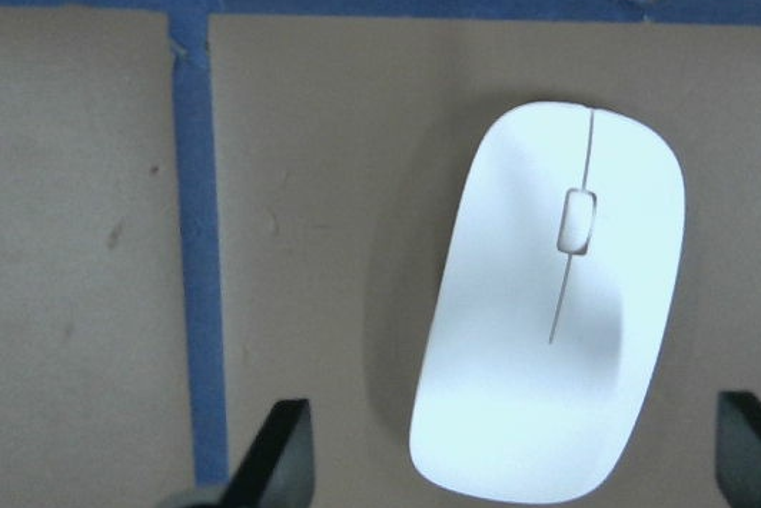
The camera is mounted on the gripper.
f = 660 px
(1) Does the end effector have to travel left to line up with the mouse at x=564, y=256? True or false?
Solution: false
